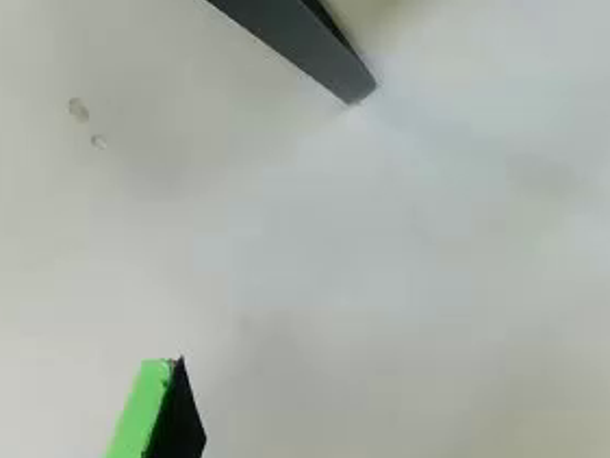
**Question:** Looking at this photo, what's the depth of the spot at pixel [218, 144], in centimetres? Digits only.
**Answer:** 25

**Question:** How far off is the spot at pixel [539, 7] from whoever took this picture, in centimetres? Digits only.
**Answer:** 23

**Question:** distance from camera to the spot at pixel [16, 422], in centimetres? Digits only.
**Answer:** 27

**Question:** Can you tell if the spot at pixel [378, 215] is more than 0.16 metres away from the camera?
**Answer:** yes

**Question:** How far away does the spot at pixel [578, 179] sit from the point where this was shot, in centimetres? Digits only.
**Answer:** 23

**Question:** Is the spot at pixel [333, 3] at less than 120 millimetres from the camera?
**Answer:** no

